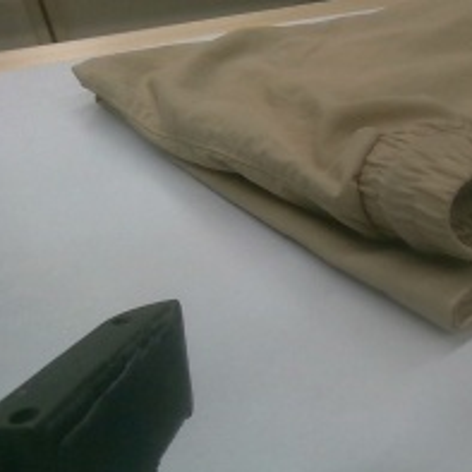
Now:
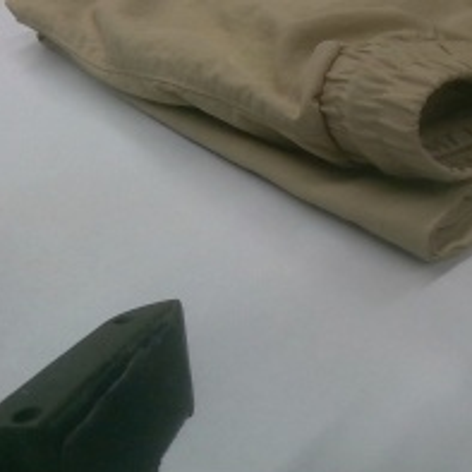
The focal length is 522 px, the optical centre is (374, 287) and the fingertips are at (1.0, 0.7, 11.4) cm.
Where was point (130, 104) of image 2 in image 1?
[178, 165]
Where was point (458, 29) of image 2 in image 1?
out of view
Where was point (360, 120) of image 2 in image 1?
[395, 203]
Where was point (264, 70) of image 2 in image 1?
[306, 146]
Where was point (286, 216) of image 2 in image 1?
[318, 281]
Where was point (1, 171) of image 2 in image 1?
[56, 221]
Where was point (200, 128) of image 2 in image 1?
[241, 192]
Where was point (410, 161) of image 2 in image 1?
[439, 242]
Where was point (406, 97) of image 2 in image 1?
[439, 187]
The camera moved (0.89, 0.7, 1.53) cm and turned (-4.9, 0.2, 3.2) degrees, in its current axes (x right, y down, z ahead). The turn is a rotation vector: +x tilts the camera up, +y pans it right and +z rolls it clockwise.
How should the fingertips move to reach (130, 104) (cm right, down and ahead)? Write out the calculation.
In image 1: (178, 165)
Lens distortion: small
Corrected for the turn = (178, 165) rotated by (4.9, -0.2, -3.2) degrees = (163, 128)
Parallax in x = 163 - 130 = 33 px
Pixels from centre = 163 - 374 = -211 px
Depth = (focal length × move right - pixels from centre × move ahead) / parallax = (522 × 0.89 - (-211) × 1.53) / 33 = (464.58 - (-322.83)) / 33 = 787.41 / 33 = 23.9 cm
Right of the camera ≈ -11.3 cm
Down from the camera ≈ -8.5 cm
From the fingertips = (right, down, depth) - fingertips = (-11.3, -8.5, 23.9) - (1.0, 0.7, 11.4) = (-12.3, -9.2, 12.5) cm
Between the fingers? no
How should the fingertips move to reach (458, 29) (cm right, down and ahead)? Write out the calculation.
In image 1: out of view, so can't triangulate
Depth ≈ 25.8 cm
Right of the camera = (x - centre x) × depth / focal length = (458 - 374) × 25.8 / 522 = 4.2 cm
Down from the camera = (y - centre y) × depth / focal length = (29 - 287) × 25.8 / 522 = -12.8 cm
From the fingertips = (right, down, depth) - fingertips = (4.2, -12.8, 25.8) - (1.0, 0.7, 11.4) = (3.2, -13.5, 14.4) cm
Between the fingers? no
